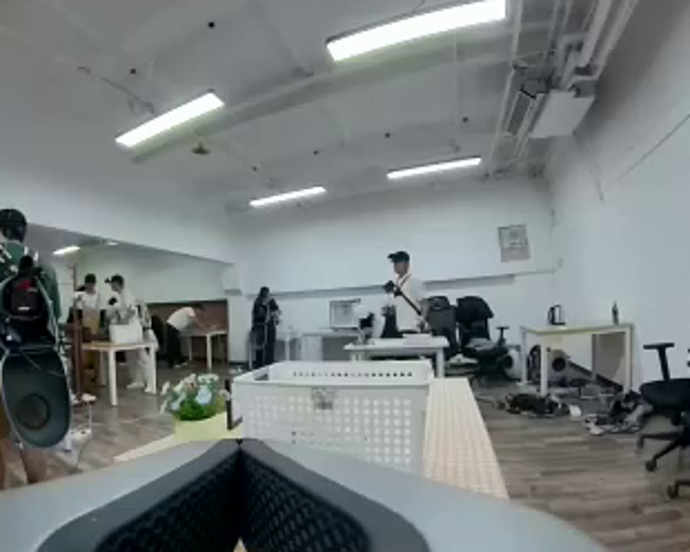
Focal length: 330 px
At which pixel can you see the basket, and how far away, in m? (337, 421), 0.54 meters
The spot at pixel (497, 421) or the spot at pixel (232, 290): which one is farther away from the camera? The spot at pixel (232, 290) is the farther one.
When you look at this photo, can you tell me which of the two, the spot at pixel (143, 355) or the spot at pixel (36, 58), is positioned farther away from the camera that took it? The spot at pixel (143, 355), I'd say.
